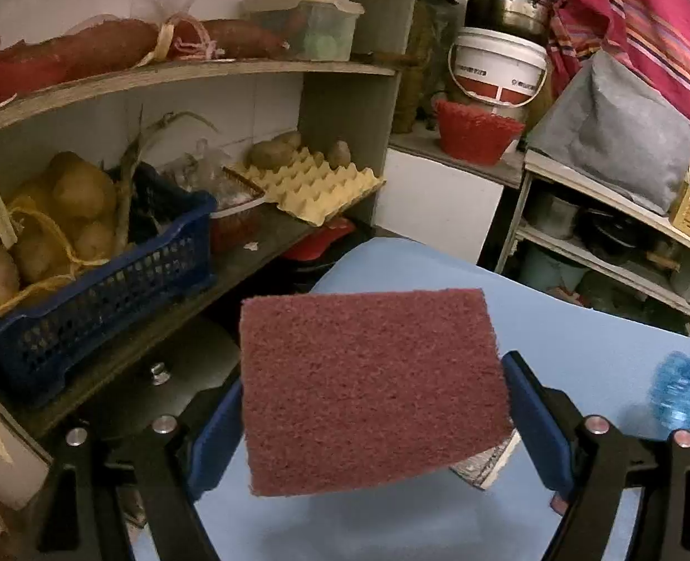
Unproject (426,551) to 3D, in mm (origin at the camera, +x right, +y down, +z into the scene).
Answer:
(46, 176, 165)

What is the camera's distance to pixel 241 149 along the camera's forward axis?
72.0 cm

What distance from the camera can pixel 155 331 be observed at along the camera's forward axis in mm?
387

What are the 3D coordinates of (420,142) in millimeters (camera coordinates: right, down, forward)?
(195, -366, 842)

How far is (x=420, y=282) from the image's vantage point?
388 mm

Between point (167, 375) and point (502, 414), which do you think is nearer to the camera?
point (502, 414)

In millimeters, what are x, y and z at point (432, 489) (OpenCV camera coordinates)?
(57, 148, 203)

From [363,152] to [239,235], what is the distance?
1.367 feet

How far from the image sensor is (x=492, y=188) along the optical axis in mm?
724

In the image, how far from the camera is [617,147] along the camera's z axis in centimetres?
65.1

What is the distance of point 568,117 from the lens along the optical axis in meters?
0.760

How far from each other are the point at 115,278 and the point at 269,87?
59.2 cm

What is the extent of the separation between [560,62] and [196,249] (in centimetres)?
122.9

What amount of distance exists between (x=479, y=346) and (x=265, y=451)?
0.073m

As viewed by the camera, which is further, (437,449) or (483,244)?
(483,244)

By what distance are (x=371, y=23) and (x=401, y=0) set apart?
0.295 feet

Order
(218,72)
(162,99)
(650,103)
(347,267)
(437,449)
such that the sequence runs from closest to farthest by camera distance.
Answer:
(437,449) → (218,72) → (347,267) → (162,99) → (650,103)

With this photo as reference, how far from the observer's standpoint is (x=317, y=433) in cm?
8.7

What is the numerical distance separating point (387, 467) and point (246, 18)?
69.3cm

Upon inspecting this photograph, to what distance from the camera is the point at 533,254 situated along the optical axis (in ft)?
3.352

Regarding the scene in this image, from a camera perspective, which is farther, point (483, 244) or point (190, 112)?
point (483, 244)

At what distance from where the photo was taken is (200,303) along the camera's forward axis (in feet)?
1.478

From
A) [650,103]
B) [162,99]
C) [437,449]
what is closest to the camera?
[437,449]
